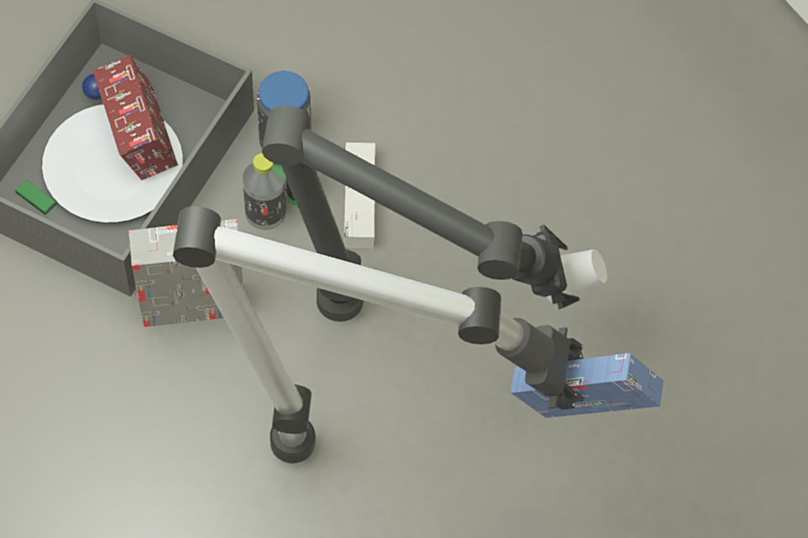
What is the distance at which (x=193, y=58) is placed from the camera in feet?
9.769

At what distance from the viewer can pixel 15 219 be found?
2827 mm

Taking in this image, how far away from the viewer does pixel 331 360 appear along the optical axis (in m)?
2.824

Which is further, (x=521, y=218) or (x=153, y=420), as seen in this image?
(x=521, y=218)

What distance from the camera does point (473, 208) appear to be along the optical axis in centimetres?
296.5

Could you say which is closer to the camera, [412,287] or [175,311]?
[412,287]

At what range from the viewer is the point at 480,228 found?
2.470 metres

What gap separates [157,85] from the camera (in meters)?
3.049

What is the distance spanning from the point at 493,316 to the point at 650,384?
27.7 centimetres

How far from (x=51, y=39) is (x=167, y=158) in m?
0.356

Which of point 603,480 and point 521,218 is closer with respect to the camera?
point 603,480

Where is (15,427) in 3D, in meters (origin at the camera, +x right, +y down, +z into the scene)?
(-0.590, 0.241, 2.748)

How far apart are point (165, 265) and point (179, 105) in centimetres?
45.1

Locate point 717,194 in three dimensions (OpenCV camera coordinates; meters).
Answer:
(0.519, -0.123, 2.999)

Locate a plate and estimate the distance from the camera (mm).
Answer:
(99, 171), 2960 mm

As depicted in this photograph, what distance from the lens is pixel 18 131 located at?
292.5 centimetres

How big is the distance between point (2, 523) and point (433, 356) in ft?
2.300

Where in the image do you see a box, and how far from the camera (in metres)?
(135, 118), 2.865 metres

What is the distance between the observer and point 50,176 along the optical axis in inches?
115.60
